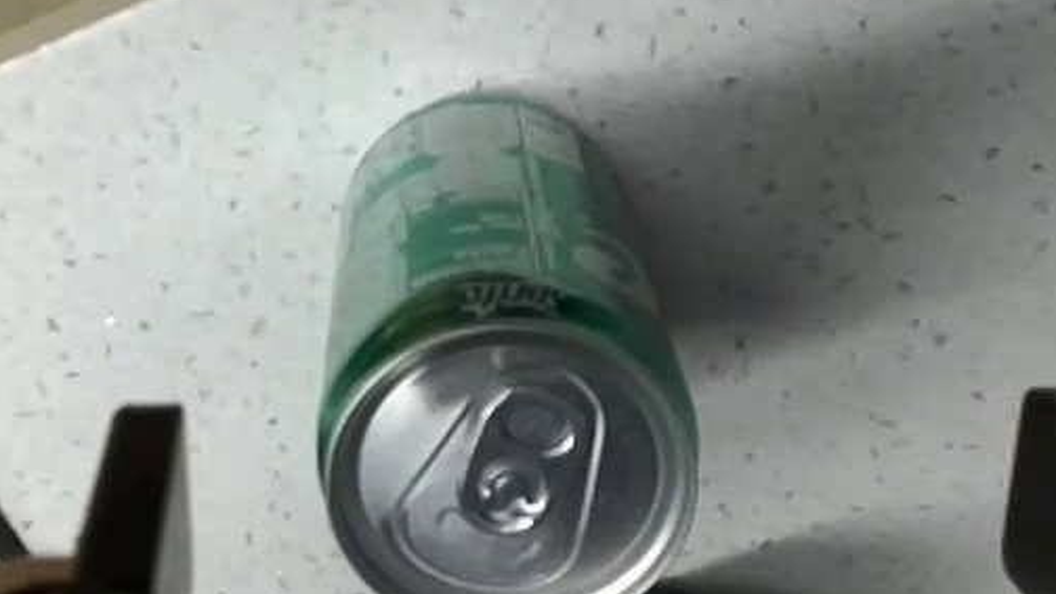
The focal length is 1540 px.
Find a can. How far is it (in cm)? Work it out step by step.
Location: (509, 431)
Opposite edges: (328, 365), (677, 365)
Size in the image = 677 - 328 = 349 px
Actual size ≈ 5.1 cm
Depth = focal length · actual size / size in the image = 1540 · 5.1 / 349 = 22.5 cm
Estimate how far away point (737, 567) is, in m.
0.35
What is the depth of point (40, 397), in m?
0.34
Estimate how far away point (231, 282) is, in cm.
32.3
